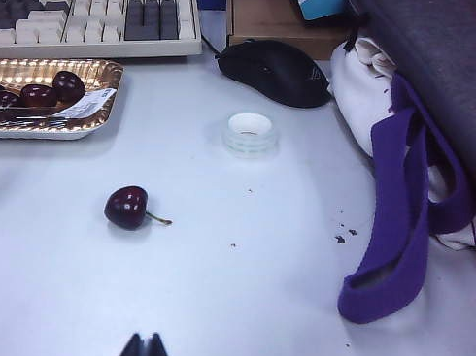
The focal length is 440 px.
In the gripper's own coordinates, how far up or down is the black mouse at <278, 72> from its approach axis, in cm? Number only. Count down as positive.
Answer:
6.3
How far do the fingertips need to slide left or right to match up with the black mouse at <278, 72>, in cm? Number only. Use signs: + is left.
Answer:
-9.0
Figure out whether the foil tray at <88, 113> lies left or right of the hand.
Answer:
left
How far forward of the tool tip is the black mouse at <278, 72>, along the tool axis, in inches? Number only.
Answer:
13.7
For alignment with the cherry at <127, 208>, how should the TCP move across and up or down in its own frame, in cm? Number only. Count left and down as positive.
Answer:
3.2, 8.8
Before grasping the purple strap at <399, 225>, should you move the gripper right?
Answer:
yep
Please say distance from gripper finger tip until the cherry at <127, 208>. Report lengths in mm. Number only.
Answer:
188
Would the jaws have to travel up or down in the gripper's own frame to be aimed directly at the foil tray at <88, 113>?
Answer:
down
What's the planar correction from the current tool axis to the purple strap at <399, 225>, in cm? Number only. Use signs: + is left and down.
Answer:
-12.8, 8.1
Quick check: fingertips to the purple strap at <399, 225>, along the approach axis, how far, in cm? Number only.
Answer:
14.0
